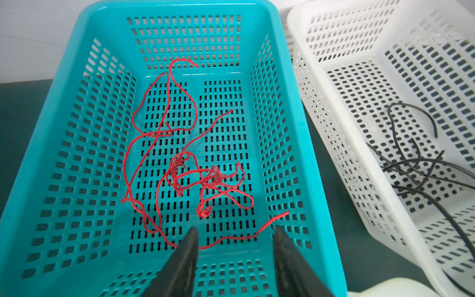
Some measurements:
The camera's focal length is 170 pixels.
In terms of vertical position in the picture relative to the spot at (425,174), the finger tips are further down.
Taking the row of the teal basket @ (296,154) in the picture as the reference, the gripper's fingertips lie below it.
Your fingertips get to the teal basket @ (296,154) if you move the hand 6.3 cm to the right, 0.3 cm up and 8.2 cm forward.
